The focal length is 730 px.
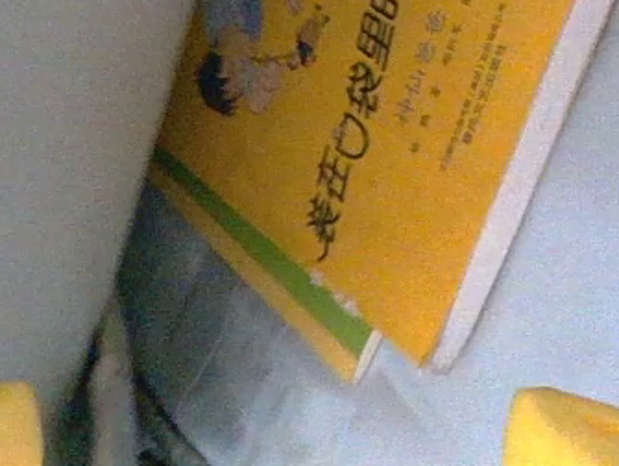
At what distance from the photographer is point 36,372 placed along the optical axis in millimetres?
192

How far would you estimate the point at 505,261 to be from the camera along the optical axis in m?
0.18

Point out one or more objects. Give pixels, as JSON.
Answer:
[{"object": "book", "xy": [414, 71]}]

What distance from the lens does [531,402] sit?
0.299ft

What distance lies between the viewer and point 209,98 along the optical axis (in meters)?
0.27

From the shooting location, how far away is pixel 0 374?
0.598 ft
